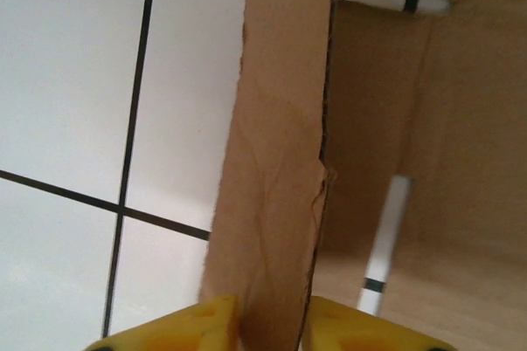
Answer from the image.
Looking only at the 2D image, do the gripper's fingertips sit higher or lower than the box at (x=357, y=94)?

In the 2D image, the gripper's fingertips appear lower than the box at (x=357, y=94).

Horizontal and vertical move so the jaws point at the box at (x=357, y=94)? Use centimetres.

The in-plane displacement between the gripper axis and the box amounts to 3.0 centimeters to the right and 4.9 centimeters up.

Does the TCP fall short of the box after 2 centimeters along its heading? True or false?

true

